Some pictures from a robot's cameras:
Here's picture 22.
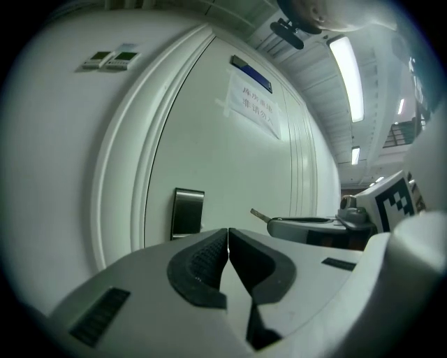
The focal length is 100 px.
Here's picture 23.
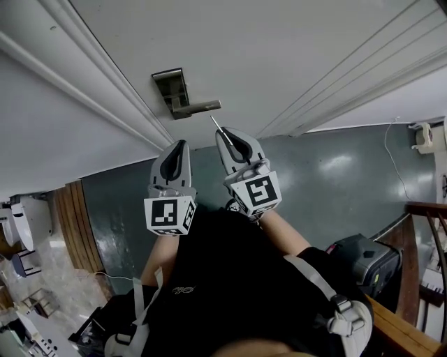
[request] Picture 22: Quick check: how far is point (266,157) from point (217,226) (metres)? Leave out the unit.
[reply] 0.297
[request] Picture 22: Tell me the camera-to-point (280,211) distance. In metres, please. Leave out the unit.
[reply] 0.410
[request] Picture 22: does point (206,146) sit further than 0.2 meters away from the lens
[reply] yes
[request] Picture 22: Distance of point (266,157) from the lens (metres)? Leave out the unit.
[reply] 0.384
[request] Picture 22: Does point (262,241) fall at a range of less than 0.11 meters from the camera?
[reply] yes
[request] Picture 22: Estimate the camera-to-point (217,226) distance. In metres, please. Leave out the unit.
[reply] 0.262
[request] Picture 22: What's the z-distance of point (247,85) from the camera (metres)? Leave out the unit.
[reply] 0.376
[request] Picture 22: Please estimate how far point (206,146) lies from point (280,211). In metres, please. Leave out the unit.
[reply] 0.393
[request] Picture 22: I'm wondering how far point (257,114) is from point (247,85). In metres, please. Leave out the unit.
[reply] 0.158
